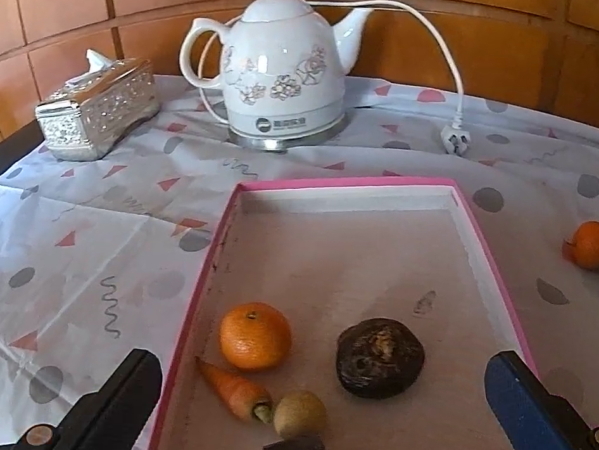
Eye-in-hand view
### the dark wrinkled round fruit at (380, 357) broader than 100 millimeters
no

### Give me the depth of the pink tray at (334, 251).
290 millimeters

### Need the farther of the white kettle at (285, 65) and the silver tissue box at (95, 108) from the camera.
the silver tissue box

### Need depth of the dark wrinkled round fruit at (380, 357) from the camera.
190 millimeters

